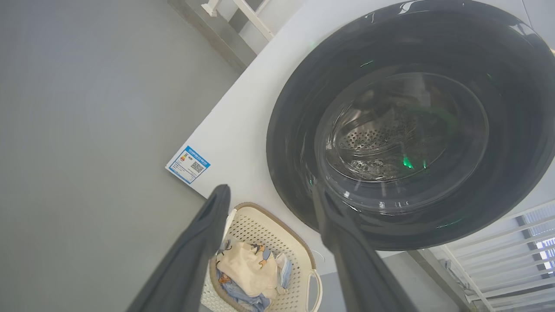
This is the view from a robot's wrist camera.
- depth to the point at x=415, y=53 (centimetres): 29.9
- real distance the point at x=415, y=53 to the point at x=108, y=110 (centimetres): 64.4
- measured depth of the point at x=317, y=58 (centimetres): 31.2
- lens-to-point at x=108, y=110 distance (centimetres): 50.8
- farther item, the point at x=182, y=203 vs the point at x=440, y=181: point at x=182, y=203
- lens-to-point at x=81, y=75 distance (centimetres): 50.2
